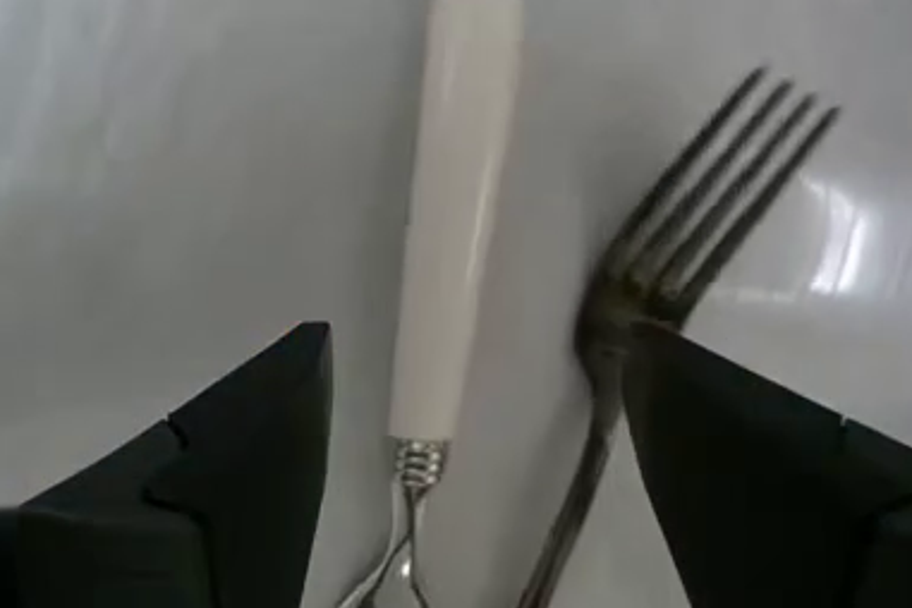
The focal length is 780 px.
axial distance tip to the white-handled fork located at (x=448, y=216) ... 0.060 metres
